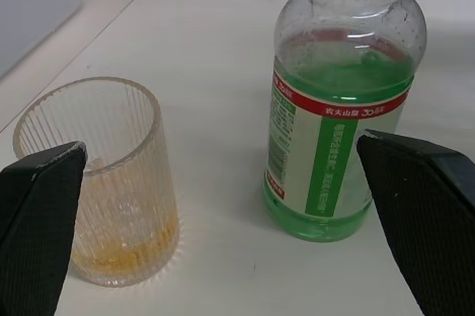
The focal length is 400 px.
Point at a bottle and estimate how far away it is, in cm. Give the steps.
Position in the image: (349, 33)
Edges: (275, 42), (420, 60)
Span in pixels = sqrt((420 - 275)**2 + (60 - 42)**2) = 146 px
True span ~ 5.9 cm
Distance from the camera = focal length * true span / span in pixels = 400 * 5.9 / 146 = 16.2 cm
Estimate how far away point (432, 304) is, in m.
0.071
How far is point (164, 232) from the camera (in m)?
0.212
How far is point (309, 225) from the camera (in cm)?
21.7
